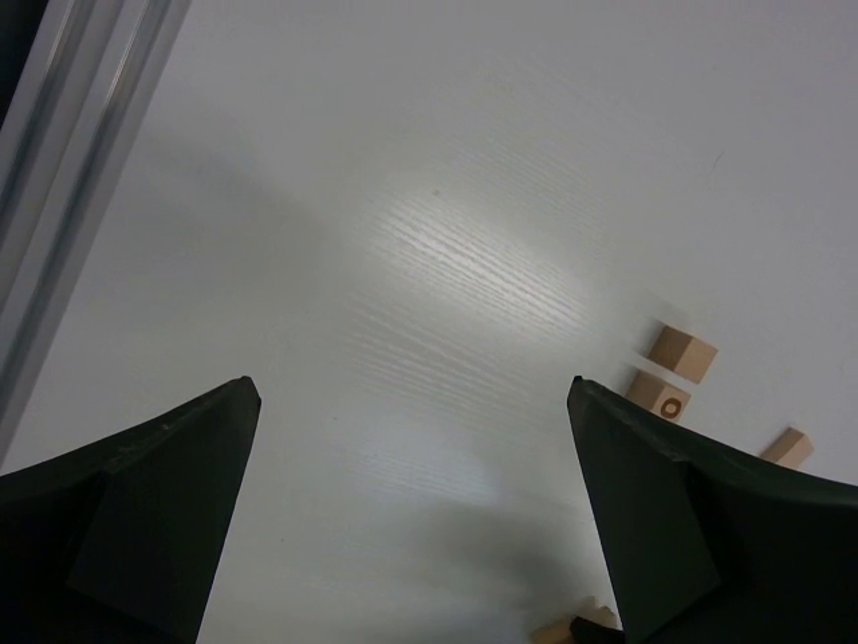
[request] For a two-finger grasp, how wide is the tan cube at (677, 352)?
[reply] 2.8 cm.
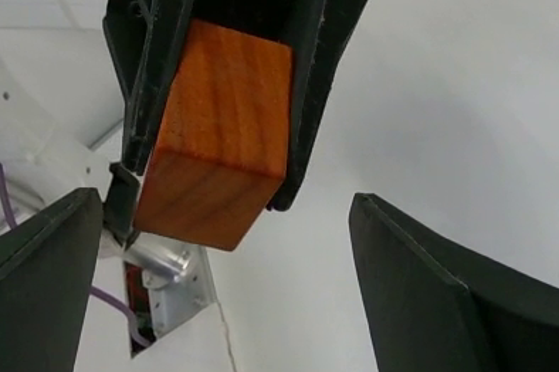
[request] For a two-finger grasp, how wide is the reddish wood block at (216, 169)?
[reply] 2.9 cm.
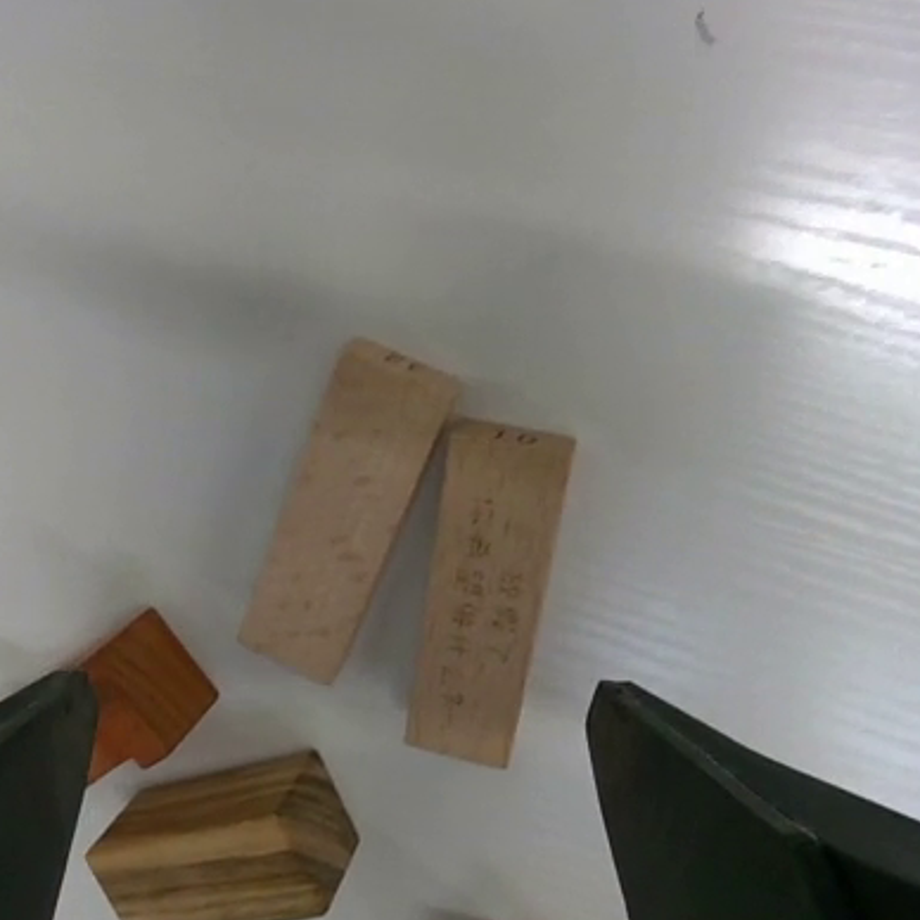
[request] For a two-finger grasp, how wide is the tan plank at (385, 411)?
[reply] 2.5 cm.
